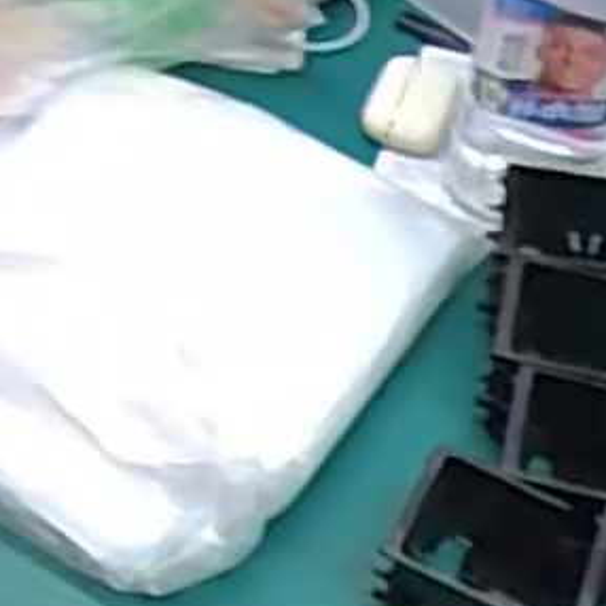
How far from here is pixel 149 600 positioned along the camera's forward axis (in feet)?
2.124

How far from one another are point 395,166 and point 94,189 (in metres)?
0.168

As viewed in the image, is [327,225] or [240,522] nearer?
[240,522]

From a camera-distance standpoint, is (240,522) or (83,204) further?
(83,204)

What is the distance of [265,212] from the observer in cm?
70.0

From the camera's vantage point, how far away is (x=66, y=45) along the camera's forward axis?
0.752m

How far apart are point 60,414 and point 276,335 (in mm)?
106

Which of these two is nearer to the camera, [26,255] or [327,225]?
[26,255]

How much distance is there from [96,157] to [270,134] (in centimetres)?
8.9

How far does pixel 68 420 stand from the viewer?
66.6 cm

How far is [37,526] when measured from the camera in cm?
64.5

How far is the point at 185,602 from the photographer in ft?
2.124

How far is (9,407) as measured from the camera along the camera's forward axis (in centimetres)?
67.5

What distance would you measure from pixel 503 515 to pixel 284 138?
0.760 ft

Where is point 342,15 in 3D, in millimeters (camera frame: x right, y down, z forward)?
(23, -167, 854)

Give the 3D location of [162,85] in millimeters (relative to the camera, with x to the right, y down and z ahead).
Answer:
(-74, -114, 776)

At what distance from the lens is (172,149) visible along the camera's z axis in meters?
0.737

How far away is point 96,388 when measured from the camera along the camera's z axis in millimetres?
656

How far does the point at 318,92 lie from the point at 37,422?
25.7 cm

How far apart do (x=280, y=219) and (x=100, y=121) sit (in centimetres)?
12.1

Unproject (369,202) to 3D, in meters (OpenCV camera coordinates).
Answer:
(0.033, -0.050, 0.741)
